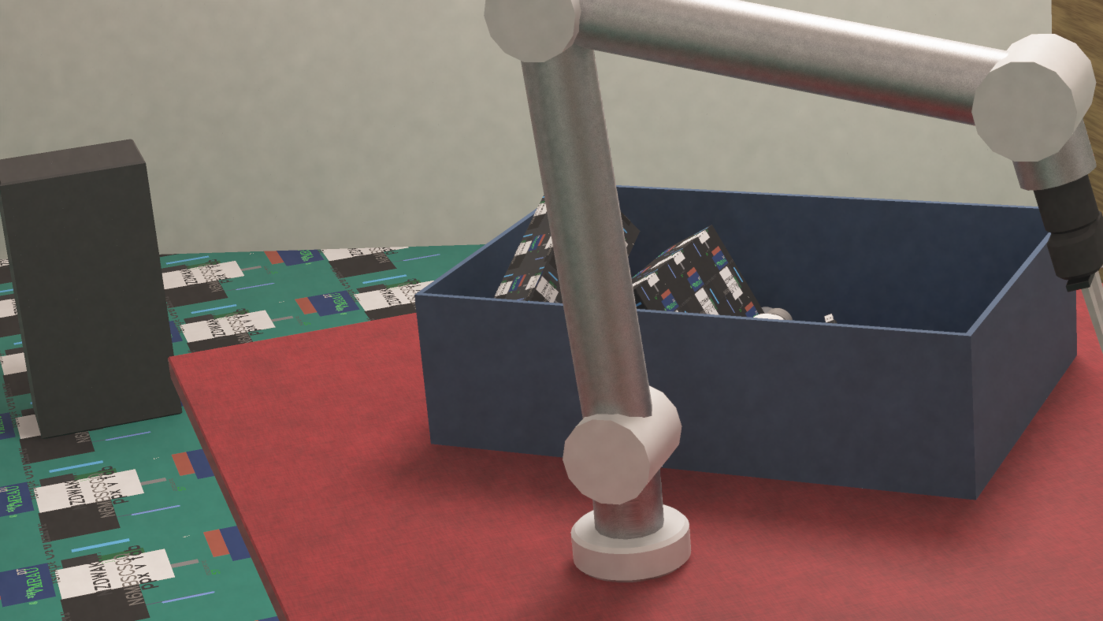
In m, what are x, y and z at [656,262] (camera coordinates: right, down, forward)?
(0.114, -0.051, 2.688)

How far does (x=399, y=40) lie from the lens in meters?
5.551

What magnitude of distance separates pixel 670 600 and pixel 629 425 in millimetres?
164

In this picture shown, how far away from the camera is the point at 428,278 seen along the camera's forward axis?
5.488 metres

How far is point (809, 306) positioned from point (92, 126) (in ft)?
10.533

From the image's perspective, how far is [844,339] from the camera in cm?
241.7

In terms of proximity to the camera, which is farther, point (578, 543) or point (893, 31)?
point (578, 543)

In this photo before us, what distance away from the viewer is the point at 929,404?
2402 millimetres

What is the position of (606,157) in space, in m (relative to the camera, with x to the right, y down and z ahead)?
(0.049, -0.137, 2.220)

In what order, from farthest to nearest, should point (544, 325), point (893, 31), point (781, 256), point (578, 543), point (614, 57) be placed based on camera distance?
point (614, 57)
point (781, 256)
point (544, 325)
point (578, 543)
point (893, 31)

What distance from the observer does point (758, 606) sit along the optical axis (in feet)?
7.352

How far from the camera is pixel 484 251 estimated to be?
8.987 ft

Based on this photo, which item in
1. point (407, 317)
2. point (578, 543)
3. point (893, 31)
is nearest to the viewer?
point (893, 31)

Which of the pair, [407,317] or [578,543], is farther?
[407,317]

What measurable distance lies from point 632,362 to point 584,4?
1.105 ft

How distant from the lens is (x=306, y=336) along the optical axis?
302.8 centimetres

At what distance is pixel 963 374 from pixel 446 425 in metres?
0.580

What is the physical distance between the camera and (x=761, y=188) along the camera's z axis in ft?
18.148

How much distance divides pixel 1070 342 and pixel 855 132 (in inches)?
108.98

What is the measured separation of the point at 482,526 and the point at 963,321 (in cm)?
65.6

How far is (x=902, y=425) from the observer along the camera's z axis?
2.422 m

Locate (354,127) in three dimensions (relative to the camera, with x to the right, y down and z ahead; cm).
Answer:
(-44.7, -41.5, 564.0)

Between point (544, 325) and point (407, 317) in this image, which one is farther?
point (407, 317)
